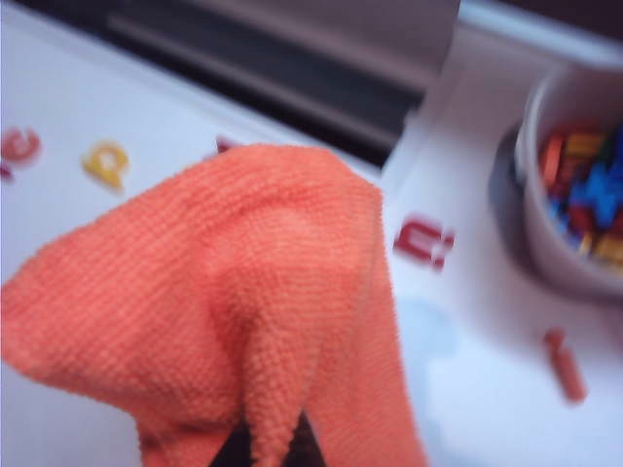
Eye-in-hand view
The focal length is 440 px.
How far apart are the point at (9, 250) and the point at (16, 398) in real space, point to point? 84 millimetres
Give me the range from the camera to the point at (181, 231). 92 millimetres
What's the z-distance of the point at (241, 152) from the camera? 105 millimetres
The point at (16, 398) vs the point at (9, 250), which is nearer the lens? the point at (16, 398)
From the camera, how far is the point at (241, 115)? 290 millimetres
